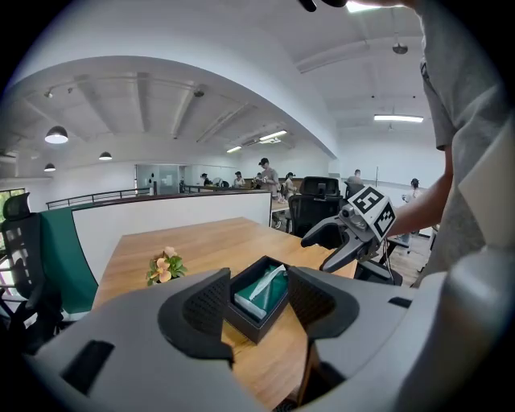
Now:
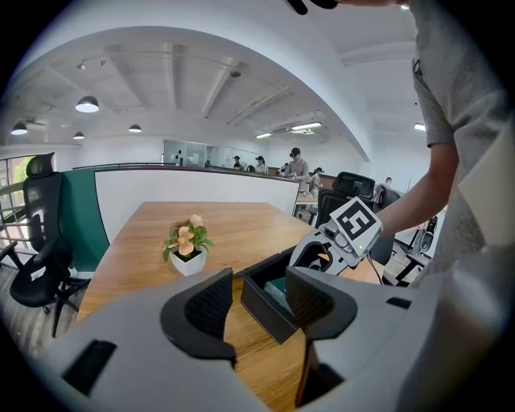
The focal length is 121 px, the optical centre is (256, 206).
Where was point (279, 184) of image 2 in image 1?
[252, 197]
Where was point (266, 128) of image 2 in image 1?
[235, 141]
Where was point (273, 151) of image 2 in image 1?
[245, 163]
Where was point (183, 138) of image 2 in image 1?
[155, 160]
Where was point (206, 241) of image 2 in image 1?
[181, 268]
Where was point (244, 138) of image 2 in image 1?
[215, 153]
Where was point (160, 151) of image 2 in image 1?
[133, 177]
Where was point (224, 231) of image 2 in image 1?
[202, 253]
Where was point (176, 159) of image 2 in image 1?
[150, 183]
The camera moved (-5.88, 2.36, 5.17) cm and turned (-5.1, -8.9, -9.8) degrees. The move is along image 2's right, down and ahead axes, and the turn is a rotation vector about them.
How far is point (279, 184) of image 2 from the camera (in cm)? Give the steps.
In image 1: (252, 197)
Lens distortion: small
With the camera's turn undone = (252, 197) rotated by (5.1, 8.9, 9.8) degrees = (273, 187)
Disparity in x = 273 - 279 = -6 px, too small to triangulate
Estimated depth ≈ 119.8 cm
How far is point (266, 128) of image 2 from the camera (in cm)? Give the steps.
In image 1: (235, 141)
Lens distortion: too large to triangulate
Estimated depth ≈ 526.3 cm
